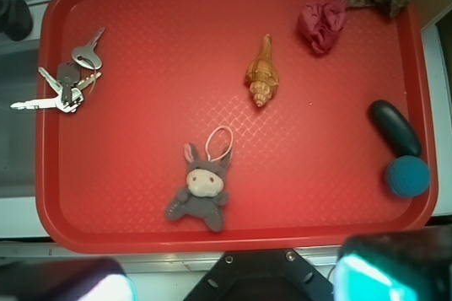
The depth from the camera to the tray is 27 centimeters.
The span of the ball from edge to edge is 4 centimeters.
